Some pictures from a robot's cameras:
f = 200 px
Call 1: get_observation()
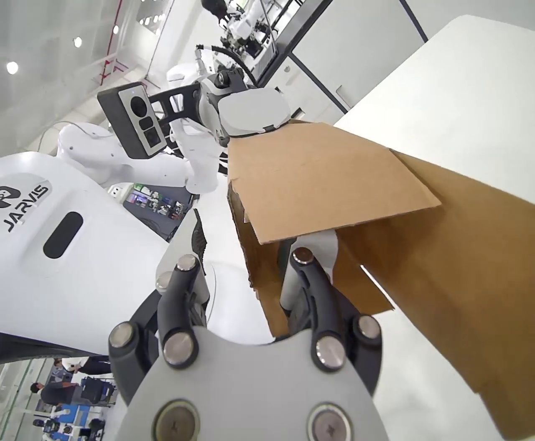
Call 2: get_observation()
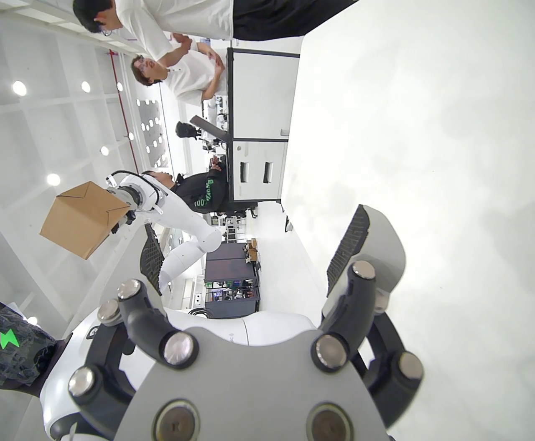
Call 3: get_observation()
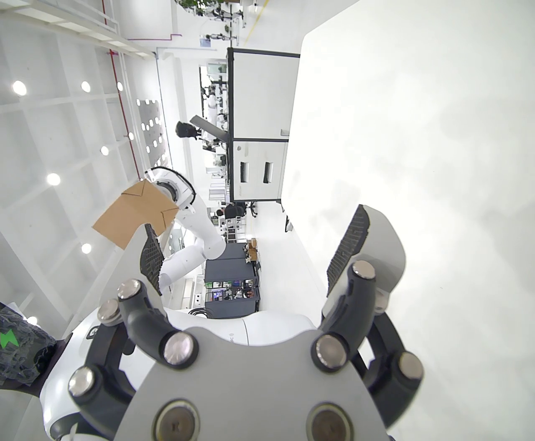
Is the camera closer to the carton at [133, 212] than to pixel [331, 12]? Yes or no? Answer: Yes.
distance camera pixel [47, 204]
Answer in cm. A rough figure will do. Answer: 427 centimetres.
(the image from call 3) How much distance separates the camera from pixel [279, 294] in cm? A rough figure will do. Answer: 377 centimetres.
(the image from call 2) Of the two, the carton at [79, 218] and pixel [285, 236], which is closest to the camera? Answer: The carton at [79, 218].
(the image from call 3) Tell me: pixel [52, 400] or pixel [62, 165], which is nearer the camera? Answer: Pixel [52, 400].
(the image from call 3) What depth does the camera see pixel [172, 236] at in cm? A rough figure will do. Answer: 749 centimetres.
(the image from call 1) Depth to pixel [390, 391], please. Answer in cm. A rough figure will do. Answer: 27 centimetres.
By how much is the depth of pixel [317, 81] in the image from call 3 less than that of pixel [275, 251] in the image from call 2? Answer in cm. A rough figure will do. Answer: 348 centimetres.
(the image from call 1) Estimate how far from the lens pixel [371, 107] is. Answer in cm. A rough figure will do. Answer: 55 centimetres.
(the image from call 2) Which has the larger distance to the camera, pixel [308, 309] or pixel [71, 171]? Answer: Pixel [71, 171].
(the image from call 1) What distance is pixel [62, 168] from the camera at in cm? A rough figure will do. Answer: 32 centimetres.
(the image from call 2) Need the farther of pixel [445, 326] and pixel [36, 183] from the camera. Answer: Pixel [36, 183].
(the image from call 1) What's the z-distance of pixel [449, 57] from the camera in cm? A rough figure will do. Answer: 40 centimetres.
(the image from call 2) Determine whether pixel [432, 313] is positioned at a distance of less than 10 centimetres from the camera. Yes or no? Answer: No.
